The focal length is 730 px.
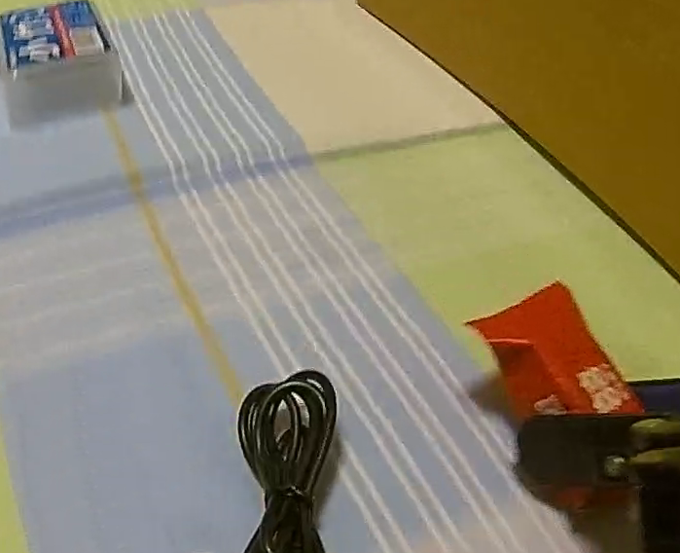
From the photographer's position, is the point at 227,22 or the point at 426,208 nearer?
the point at 426,208

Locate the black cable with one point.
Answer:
(281, 497)

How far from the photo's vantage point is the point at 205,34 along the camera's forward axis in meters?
0.40

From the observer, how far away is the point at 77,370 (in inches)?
8.35

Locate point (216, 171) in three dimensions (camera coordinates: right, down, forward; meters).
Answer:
(-0.050, -0.044, 0.296)

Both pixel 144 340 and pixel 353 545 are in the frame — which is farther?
pixel 144 340

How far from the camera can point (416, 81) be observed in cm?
37.7

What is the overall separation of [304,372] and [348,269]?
62 millimetres

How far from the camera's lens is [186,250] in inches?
10.16

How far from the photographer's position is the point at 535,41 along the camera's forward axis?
32.1cm

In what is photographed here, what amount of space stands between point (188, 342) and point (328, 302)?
50mm

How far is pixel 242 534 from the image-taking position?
17.8cm

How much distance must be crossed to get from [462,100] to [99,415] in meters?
0.25

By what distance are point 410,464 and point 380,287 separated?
0.07 meters

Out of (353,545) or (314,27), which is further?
(314,27)

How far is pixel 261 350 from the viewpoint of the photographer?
0.23m

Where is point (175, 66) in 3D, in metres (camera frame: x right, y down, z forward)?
(-0.083, -0.111, 0.363)

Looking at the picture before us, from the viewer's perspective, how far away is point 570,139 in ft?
1.05
